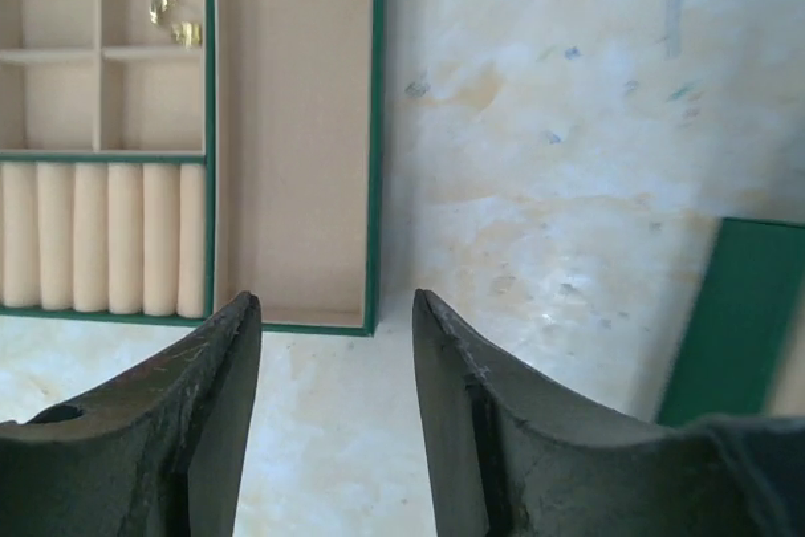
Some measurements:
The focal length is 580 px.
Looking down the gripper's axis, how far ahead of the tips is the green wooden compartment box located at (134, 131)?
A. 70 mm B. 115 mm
B
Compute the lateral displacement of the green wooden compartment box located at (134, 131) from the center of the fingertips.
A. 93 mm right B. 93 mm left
B
